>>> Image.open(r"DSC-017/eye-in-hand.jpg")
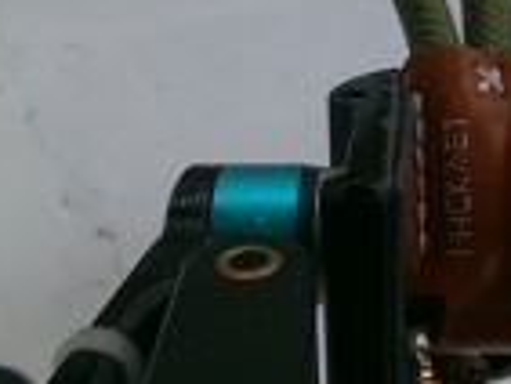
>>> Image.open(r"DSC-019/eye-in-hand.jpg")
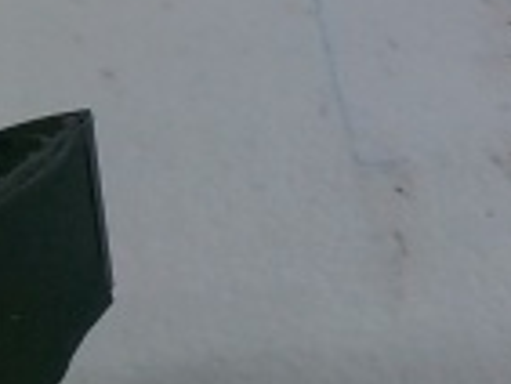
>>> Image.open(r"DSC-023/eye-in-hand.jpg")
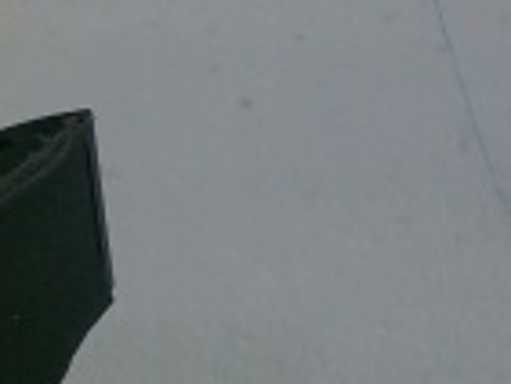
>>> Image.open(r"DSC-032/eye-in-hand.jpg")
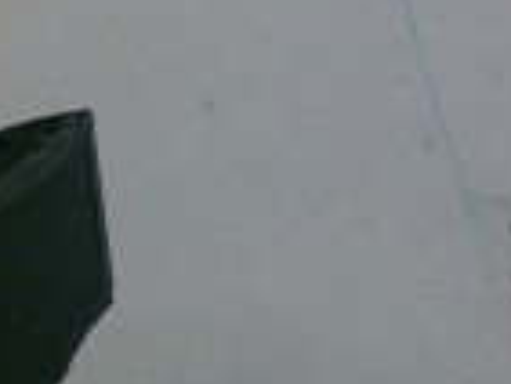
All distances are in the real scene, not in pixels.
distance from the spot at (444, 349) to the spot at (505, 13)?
approx. 120 mm
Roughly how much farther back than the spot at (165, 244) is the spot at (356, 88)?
approx. 29 mm
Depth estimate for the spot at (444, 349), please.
approx. 166 mm
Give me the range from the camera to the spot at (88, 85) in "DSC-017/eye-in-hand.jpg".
approx. 258 mm
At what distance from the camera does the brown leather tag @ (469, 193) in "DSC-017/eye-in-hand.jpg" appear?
approx. 92 mm
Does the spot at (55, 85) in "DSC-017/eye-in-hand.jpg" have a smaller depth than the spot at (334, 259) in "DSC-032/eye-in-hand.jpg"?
no
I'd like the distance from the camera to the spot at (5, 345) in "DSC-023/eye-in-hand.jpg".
approx. 74 mm
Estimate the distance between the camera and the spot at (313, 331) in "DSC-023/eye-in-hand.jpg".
approx. 172 mm
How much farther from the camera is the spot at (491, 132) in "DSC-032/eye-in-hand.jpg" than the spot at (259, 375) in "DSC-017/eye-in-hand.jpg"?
144 mm
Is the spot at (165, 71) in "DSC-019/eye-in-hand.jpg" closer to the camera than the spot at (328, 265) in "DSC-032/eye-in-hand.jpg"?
no
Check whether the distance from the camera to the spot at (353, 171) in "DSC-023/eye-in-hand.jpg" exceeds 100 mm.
yes
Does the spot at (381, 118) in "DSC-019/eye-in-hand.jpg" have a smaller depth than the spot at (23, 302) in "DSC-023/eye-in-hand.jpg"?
no
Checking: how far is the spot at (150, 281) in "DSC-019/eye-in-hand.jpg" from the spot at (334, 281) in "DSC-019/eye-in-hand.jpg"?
approx. 41 mm
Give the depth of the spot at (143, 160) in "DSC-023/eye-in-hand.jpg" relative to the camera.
approx. 205 mm
